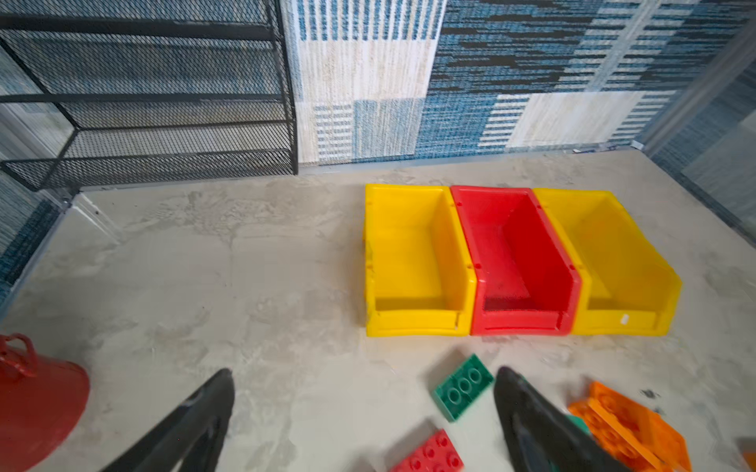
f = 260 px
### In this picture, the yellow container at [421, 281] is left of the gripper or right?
Right!

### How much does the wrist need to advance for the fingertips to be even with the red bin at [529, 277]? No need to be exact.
Around 0.24 m forward.

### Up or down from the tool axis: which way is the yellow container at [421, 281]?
The gripper should go down.

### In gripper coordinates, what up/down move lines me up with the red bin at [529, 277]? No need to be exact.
Go 0.14 m down.

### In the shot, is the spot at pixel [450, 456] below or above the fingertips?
In the shot, the spot at pixel [450, 456] is below the fingertips.

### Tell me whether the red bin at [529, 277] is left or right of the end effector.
Right.

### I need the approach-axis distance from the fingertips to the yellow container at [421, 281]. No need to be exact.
Estimated 0.24 m.

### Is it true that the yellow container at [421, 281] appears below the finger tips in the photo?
No.

